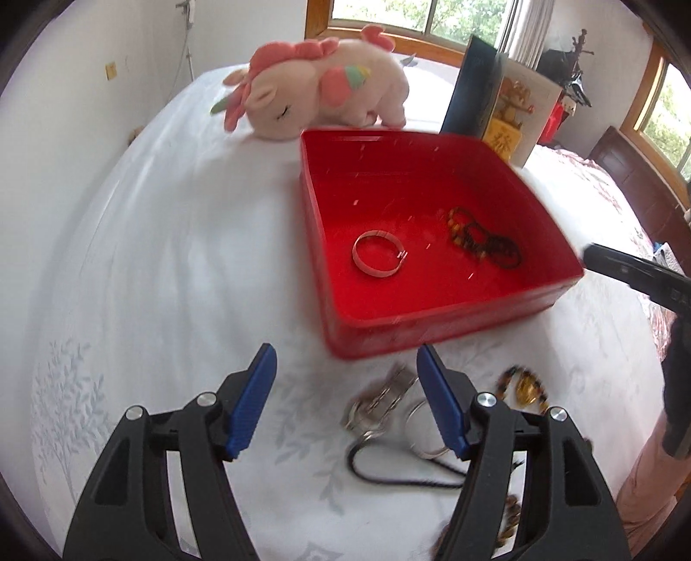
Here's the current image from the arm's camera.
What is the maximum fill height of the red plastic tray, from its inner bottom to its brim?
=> 66 millimeters.
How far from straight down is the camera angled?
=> 33 degrees.
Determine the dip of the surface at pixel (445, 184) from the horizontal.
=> 2 degrees.
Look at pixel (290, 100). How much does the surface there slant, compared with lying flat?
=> 88 degrees.
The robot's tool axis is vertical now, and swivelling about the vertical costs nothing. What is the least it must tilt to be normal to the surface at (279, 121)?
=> 70 degrees.
